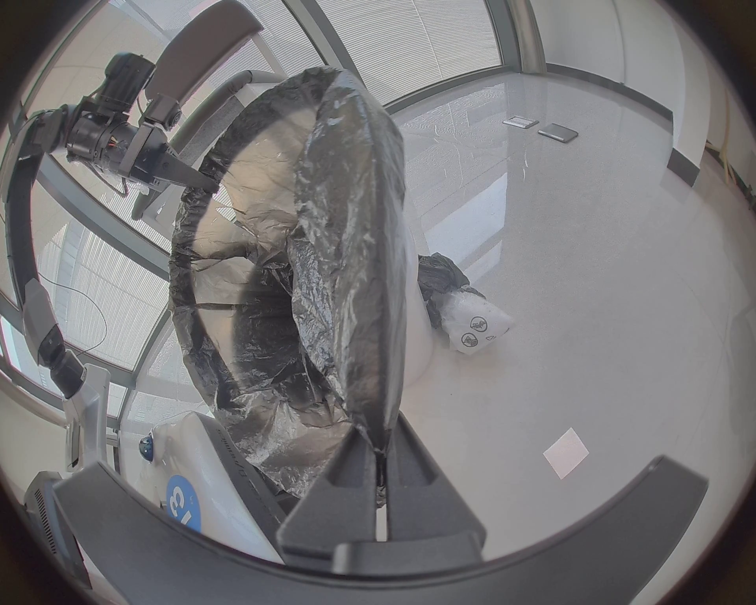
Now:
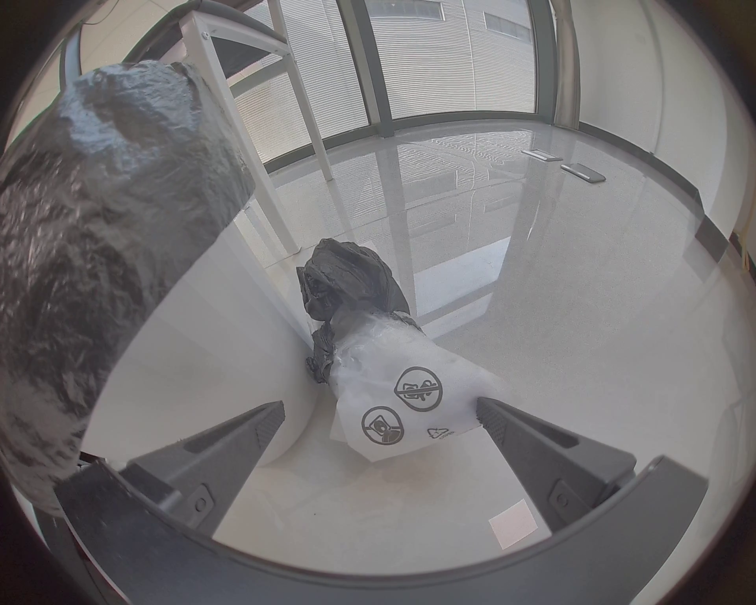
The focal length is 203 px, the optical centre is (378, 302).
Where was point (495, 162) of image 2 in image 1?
[484, 143]
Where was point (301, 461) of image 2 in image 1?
[435, 370]
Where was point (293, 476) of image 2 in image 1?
[433, 380]
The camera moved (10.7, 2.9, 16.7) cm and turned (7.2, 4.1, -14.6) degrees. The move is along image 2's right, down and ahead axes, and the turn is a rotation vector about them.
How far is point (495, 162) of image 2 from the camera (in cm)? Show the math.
Same point in image 1: (484, 143)
Lens distortion: too large to triangulate
Depth by eye: about 46.3 cm
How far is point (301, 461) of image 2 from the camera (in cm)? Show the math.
Same point in image 1: (435, 370)
Lens distortion: too large to triangulate
Depth by eye: about 14.9 cm
